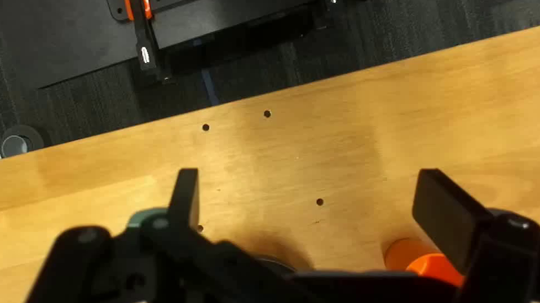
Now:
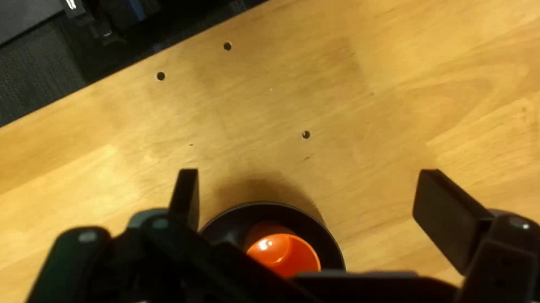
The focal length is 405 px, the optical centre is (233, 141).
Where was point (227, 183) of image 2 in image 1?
[242, 228]
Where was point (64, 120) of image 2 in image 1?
[118, 148]
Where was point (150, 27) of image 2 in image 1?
[202, 51]
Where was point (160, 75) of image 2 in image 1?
[205, 127]
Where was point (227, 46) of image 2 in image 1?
[267, 113]
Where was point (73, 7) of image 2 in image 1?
[147, 61]
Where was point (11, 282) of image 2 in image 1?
hidden
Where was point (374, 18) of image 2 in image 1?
[400, 115]
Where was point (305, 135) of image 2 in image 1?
[319, 202]
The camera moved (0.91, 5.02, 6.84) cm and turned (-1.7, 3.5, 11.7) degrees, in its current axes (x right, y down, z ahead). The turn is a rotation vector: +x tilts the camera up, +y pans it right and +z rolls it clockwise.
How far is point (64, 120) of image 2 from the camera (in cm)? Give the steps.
Same point in image 1: (118, 148)
Lens distortion: small
Without the rotation = (118, 148) rotated by (1.7, -3.5, -11.7) degrees = (94, 162)
Shift in y = 162 - 120 = 42 px
Pixels from centre = 162 - 141 = 21 px
Depth = (focal length × move down - pixels from centre × move ahead) / shift = (405 × 5.02 - 21 × 6.84) / 42 = (2033.1 - 143.64) / 42 = 1889.46 / 42 = 45.0 cm
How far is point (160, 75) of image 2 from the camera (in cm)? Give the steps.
Same point in image 1: (205, 127)
Lens distortion: small
Without the rotation = (205, 127) rotated by (1.7, -3.5, -11.7) degrees = (177, 123)
Shift in y = 123 - 75 = 48 px
Pixels from centre = 123 - 141 = -18 px
Depth = (focal length × move down - pixels from centre × move ahead) / shift = (405 × 5.02 - (-18) × 6.84) / 48 = (2033.1 - (-123.12)) / 48 = 2156.22 / 48 = 44.9 cm
